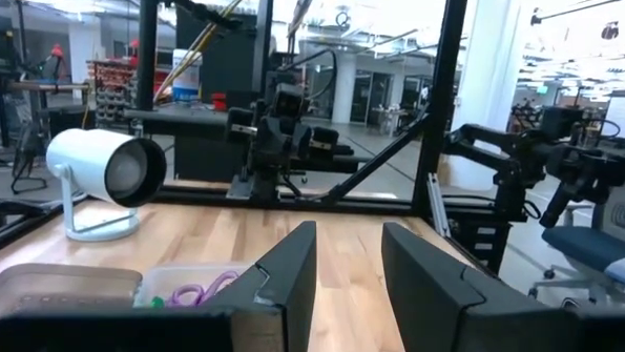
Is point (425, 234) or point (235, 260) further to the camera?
point (425, 234)

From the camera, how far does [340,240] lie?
63.5cm

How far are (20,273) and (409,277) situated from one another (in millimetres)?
443

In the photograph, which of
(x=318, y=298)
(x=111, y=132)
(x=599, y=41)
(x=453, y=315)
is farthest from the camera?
(x=599, y=41)

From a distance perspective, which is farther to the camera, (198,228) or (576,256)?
(576,256)

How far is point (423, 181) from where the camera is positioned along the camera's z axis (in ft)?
2.569

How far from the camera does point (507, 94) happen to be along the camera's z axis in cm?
383.1

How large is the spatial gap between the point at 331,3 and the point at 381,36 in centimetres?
85.1

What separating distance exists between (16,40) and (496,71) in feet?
17.362

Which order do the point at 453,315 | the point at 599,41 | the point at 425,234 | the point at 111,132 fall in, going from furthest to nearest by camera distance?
the point at 599,41
the point at 425,234
the point at 111,132
the point at 453,315

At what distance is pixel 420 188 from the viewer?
2.578 ft

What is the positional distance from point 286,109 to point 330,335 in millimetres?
362

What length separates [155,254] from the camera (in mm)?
528

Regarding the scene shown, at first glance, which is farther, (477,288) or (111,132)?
(111,132)

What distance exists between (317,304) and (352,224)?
0.997 feet

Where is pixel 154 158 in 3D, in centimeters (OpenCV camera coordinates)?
(-26.9, -3.1, 58.6)

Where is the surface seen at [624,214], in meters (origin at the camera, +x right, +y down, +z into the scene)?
(1.665, 0.208, 1.761)

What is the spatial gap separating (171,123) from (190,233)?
0.529 metres

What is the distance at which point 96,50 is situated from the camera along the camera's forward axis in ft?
14.050

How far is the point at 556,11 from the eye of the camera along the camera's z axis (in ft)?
12.998

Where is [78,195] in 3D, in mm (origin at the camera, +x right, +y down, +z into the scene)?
(-429, 37, 627)

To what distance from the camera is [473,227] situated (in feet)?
2.711

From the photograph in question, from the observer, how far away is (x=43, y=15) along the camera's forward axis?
4.043 meters
